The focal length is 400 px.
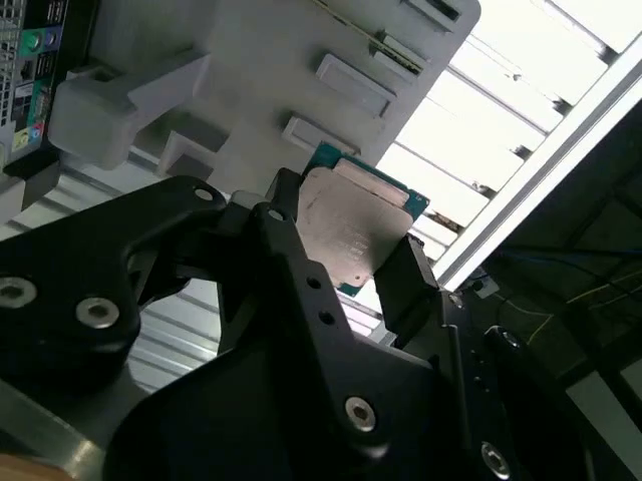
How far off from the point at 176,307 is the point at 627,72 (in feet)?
1.387

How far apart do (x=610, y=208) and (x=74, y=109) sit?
1.395 metres

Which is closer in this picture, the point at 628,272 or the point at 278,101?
the point at 278,101

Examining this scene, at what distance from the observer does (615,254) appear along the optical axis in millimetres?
1071

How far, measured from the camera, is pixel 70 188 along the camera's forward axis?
334 mm

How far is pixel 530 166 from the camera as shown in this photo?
30.8cm

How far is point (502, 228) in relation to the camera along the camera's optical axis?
33.8 centimetres

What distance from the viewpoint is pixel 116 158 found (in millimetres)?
167

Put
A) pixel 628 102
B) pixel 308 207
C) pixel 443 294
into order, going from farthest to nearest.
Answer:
pixel 628 102, pixel 308 207, pixel 443 294

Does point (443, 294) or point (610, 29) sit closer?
point (443, 294)

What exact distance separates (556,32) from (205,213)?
278 mm

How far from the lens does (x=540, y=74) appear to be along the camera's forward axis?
0.903 ft

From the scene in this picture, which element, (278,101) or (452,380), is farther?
(278,101)

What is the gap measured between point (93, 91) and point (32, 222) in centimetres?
26.5

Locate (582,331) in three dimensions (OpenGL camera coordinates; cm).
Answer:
(86.9, -31.0, -130.0)

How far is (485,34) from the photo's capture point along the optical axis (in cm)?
26.3

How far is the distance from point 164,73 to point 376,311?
11.15 inches

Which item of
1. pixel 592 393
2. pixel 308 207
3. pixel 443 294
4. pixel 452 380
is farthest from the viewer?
pixel 592 393

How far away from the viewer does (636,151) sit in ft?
3.559

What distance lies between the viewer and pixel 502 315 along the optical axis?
141.6 centimetres

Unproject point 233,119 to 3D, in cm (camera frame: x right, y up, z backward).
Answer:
(-6.3, 8.7, -29.2)

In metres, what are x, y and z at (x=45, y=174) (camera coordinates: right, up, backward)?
(-0.205, 0.047, -0.294)

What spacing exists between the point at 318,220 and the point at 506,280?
1339 millimetres
